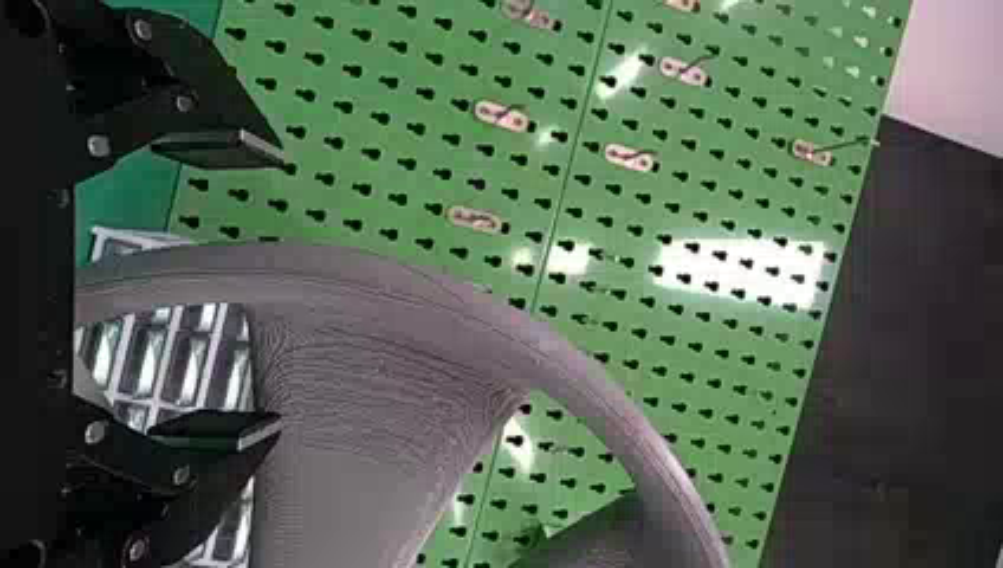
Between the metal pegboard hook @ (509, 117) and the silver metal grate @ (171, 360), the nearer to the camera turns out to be the silver metal grate.
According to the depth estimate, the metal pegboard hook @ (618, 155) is 74.9 centimeters from the camera.
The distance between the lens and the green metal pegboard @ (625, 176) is 75.4 centimeters.
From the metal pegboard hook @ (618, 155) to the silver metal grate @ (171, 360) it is 62.1 centimeters.
